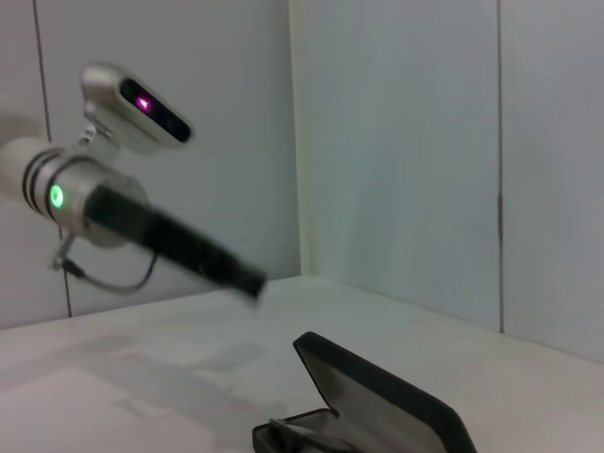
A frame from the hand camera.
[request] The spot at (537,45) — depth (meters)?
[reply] 0.53
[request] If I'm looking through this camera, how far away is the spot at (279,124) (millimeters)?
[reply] 904
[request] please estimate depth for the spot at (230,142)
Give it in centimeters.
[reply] 86
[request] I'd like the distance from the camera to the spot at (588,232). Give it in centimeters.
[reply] 52
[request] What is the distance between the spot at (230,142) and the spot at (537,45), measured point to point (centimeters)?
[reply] 47
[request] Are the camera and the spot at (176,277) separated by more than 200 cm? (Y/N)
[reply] N.
